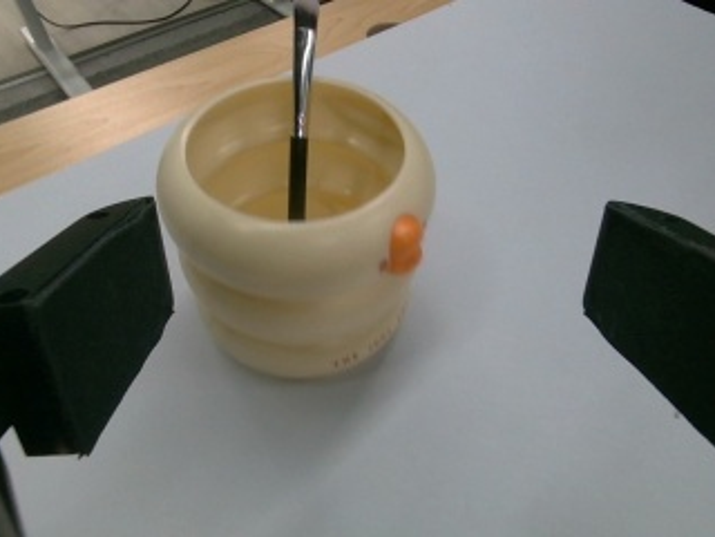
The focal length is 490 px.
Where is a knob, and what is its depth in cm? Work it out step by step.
Location: (405, 242)
Opposite edges: (399, 273), (414, 216)
Span in pixels = √((414 − 399)² + (273 − 216)²) = 59 px
Physical span ≈ 2.0 cm
Depth = focal length × physical span / span in pixels = 490 × 2.0 / 59 = 16.6 cm
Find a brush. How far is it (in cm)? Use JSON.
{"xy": [298, 124], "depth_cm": 19.1}
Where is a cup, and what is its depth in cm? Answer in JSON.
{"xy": [296, 278], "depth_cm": 15.3}
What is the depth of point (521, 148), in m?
0.33
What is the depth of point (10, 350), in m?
0.06
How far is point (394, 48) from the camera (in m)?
0.40
